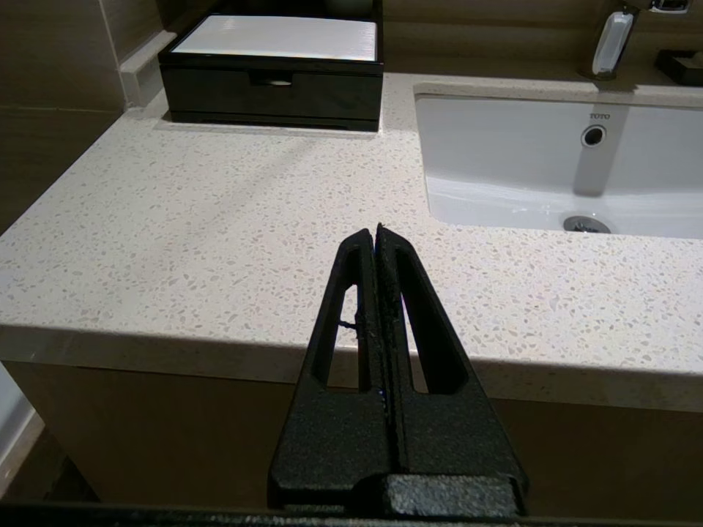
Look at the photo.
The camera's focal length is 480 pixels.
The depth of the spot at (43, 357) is 29.8 cm.
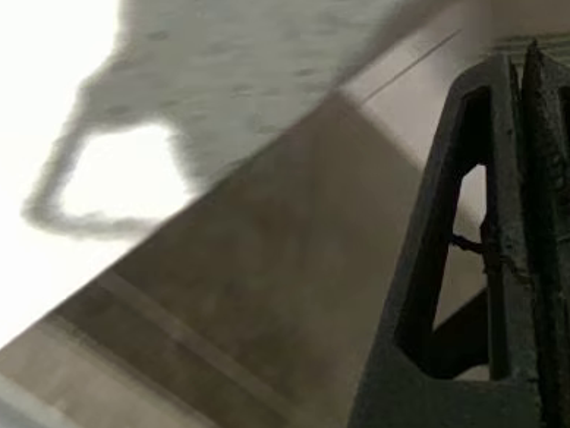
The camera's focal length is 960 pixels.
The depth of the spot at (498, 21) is 19.3 cm.
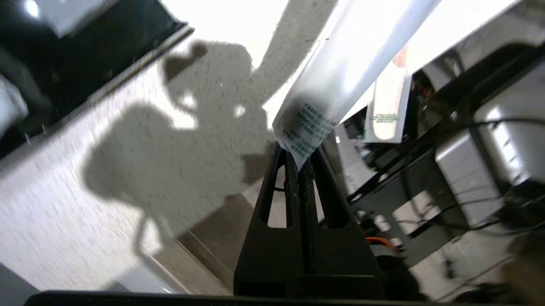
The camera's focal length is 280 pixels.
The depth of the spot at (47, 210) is 24.5 cm.
